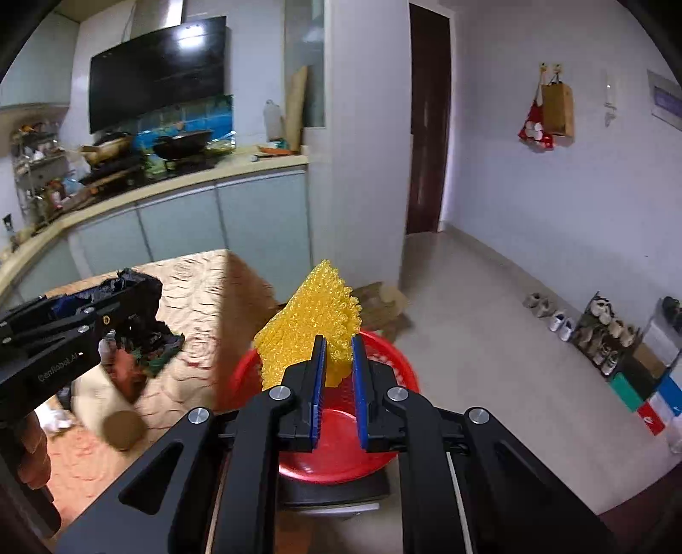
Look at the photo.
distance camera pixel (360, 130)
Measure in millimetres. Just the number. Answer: 758
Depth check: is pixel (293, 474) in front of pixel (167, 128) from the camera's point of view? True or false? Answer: true
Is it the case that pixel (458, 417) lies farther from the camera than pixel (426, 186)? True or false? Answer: false
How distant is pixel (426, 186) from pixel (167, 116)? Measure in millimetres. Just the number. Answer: 1964
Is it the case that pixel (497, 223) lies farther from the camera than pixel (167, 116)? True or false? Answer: true
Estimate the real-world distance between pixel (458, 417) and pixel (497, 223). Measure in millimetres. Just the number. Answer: 2044
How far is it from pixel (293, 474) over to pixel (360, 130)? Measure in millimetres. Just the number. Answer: 881
